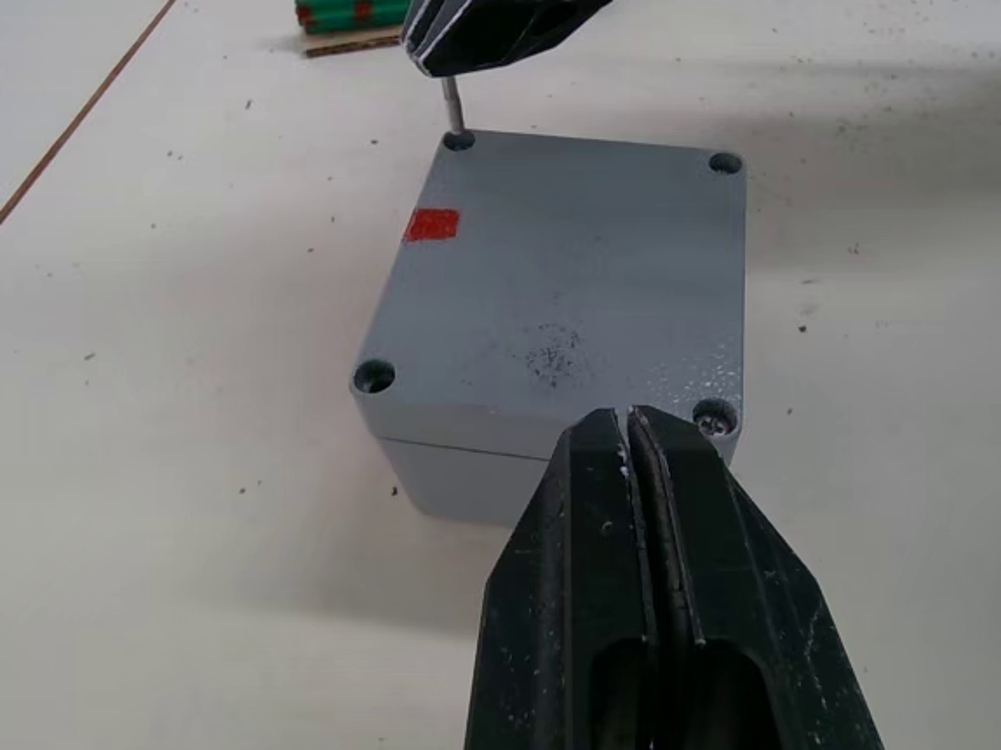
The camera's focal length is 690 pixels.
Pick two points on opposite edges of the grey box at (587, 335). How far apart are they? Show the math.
True size ≈ 6.9 cm
Edges: (374, 313), (742, 351)
Size in the image = √((742 − 374)² + (351 − 313)²) = 370 px
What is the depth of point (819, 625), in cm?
6.1
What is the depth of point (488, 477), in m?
0.14
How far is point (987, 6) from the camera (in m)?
0.30
